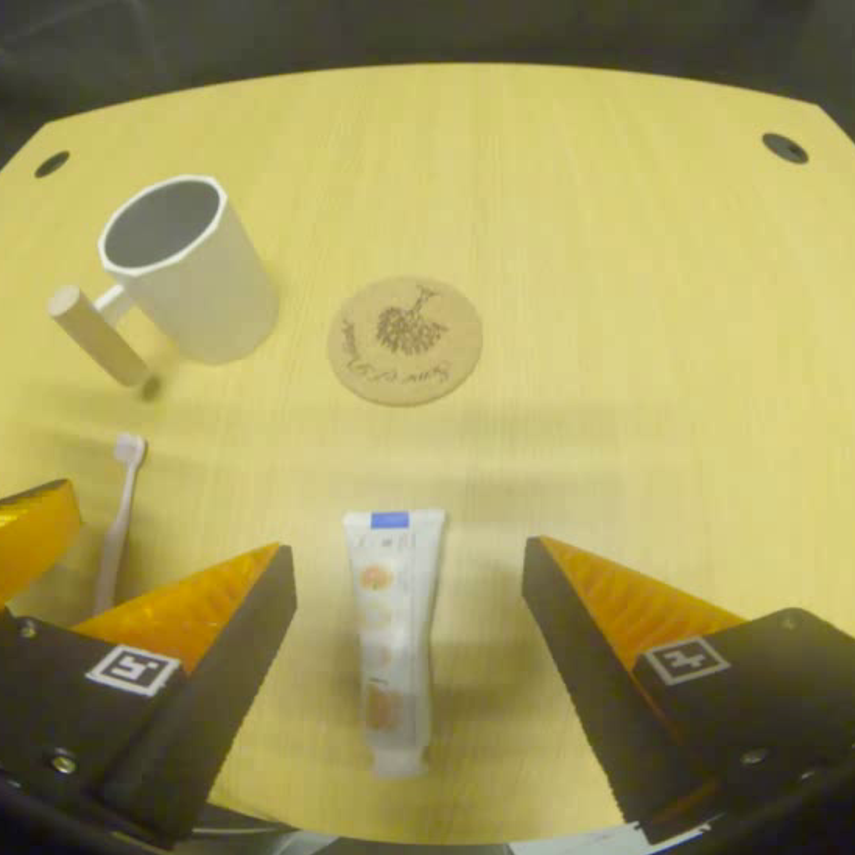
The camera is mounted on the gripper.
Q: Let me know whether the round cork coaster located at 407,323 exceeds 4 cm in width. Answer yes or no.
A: Yes
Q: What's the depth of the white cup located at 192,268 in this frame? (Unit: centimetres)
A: 23.5 cm
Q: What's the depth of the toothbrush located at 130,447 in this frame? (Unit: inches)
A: 11.6 in
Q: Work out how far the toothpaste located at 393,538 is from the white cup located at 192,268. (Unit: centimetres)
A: 17.8 cm
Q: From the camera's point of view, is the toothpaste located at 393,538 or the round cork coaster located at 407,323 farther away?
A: The round cork coaster
